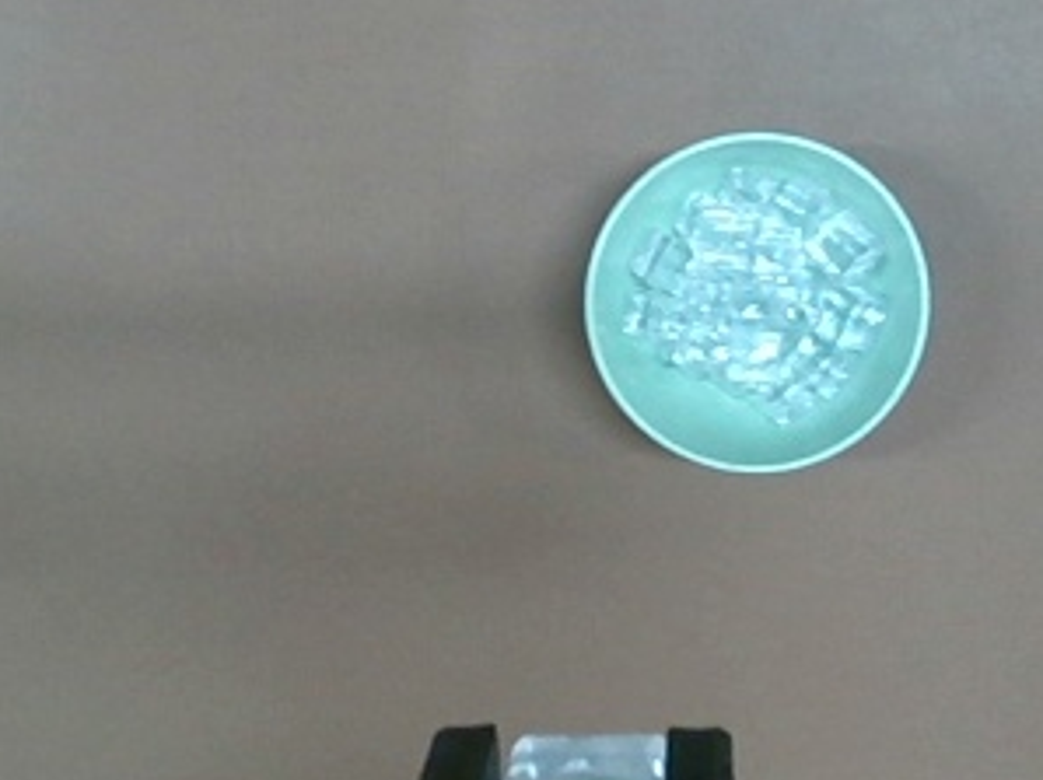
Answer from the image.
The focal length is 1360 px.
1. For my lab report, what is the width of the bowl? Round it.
5 inches
